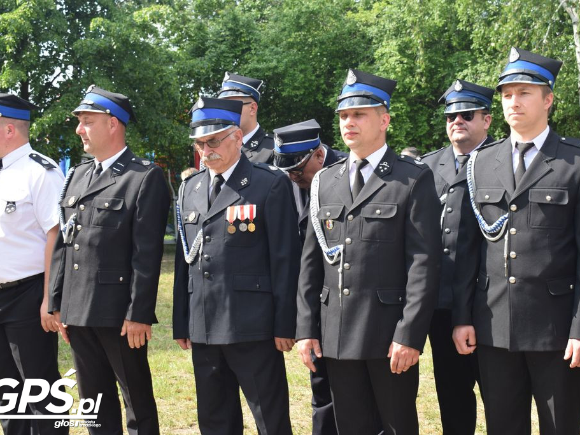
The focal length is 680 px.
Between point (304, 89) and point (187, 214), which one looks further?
point (304, 89)

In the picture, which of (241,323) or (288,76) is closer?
(241,323)

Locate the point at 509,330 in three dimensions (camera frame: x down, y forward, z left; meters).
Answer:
(0.52, 3.12, -1.00)

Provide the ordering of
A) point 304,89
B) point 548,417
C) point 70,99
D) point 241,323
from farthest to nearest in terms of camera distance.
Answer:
point 304,89 → point 70,99 → point 241,323 → point 548,417

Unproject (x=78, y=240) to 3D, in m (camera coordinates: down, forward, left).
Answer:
(0.13, 4.00, 1.23)

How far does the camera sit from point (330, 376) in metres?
3.47

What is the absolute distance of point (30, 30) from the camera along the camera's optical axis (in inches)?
648

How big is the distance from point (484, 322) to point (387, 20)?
22490 mm

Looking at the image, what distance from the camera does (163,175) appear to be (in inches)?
164

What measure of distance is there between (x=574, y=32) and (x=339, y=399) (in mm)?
15778

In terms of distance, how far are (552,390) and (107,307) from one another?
2395 millimetres

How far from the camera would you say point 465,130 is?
4418mm

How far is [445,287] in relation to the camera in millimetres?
3714

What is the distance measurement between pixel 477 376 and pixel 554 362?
94 centimetres

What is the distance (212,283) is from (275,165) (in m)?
1.09

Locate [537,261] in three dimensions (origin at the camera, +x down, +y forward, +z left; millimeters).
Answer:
(200, 3092, -1126)

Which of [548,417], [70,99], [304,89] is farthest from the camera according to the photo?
[304,89]

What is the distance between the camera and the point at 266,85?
2586 cm

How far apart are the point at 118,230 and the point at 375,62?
76.4 ft

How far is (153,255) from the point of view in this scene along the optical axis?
13.0ft

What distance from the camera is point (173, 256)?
65.1 ft

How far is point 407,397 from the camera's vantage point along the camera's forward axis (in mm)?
3327

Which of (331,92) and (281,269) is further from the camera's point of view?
(331,92)
